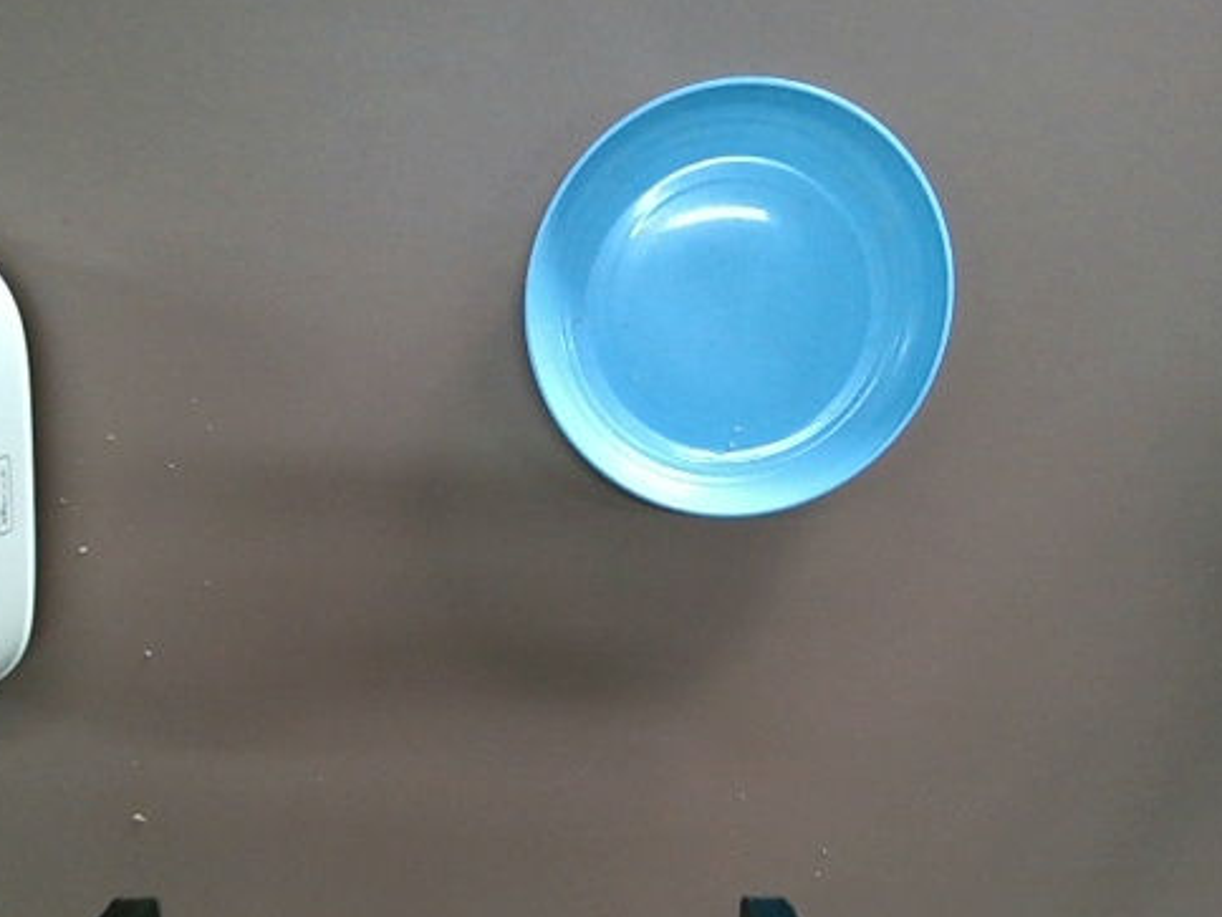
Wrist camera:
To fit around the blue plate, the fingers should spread 19.7 centimetres.
